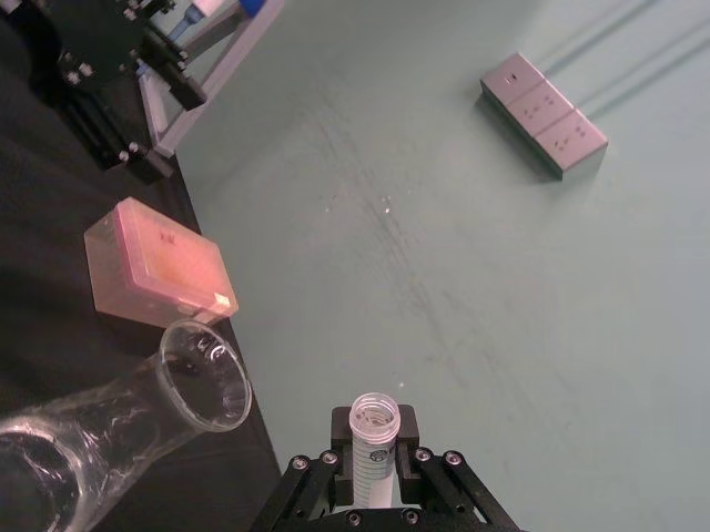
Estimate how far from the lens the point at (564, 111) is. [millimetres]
I'd say 742 mm.
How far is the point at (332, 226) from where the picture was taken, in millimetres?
I'd estimate 889 mm.
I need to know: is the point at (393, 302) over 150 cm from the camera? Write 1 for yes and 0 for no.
0
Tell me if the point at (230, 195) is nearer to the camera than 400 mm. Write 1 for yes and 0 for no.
0
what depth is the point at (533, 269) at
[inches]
The depth is 28.6 in.
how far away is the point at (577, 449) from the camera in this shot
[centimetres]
About 63.0 cm from the camera.
